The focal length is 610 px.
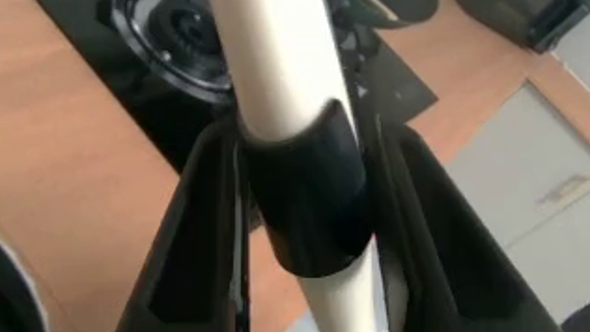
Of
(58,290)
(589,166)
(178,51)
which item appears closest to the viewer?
(58,290)

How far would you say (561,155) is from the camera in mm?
1794

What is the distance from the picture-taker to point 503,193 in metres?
1.889

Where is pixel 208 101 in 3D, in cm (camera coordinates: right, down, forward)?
(-10.2, -7.5, 69.7)

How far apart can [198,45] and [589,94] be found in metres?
1.701

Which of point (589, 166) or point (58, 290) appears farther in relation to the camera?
point (589, 166)

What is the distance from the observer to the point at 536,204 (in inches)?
73.36

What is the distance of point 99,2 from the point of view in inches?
26.36

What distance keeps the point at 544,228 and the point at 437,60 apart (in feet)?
2.718

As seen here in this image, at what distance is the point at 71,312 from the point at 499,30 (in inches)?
64.38

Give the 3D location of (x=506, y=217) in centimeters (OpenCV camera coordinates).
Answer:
(65.0, 15.8, 189.3)

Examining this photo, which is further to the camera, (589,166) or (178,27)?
(589,166)

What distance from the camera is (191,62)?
0.688 metres

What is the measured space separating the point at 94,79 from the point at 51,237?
20.5 centimetres

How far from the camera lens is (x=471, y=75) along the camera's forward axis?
139.1 cm

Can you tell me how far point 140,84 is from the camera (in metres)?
0.635

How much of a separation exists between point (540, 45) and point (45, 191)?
1.700m

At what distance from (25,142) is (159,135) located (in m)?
0.148

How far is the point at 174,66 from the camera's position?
67.4 cm

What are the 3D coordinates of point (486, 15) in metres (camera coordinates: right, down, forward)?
(0.537, -0.425, 1.729)

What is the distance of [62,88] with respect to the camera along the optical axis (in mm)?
555

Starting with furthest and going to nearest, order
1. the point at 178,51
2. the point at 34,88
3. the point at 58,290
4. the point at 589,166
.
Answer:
the point at 589,166 → the point at 178,51 → the point at 34,88 → the point at 58,290
